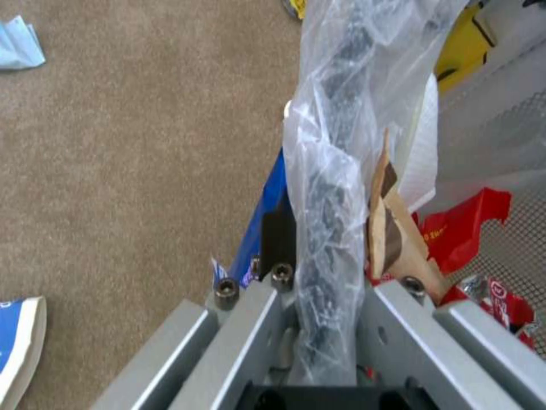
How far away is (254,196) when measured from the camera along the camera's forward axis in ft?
1.54

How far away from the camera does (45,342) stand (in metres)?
0.38

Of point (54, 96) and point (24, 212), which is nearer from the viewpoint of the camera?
point (24, 212)

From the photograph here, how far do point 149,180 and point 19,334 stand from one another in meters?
0.23

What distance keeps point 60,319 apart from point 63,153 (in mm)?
209

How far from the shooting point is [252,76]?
54.8 centimetres

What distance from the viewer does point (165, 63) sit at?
1.781 feet

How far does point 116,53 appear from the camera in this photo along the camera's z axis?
0.54 meters

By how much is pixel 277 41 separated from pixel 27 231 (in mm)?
506

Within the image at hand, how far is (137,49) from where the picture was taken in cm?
54.8

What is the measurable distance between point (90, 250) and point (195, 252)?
0.16 m

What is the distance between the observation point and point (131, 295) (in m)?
0.41

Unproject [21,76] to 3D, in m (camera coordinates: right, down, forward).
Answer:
(-0.461, -0.179, 0.507)

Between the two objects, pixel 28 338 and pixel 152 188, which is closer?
pixel 28 338

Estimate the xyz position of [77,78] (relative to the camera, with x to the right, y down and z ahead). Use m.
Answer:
(-0.364, -0.178, 0.515)

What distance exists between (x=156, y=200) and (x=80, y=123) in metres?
0.18

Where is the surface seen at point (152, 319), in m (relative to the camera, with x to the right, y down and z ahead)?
(-0.172, 0.123, 0.398)

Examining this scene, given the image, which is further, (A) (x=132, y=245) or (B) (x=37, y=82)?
(B) (x=37, y=82)

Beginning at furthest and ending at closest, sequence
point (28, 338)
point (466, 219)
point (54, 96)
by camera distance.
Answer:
1. point (54, 96)
2. point (28, 338)
3. point (466, 219)

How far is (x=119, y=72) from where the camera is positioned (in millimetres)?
527

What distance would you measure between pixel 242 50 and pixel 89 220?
1.197 feet

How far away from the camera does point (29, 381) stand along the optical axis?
35.5 centimetres

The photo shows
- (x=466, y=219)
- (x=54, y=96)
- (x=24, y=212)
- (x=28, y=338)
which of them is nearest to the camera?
(x=466, y=219)
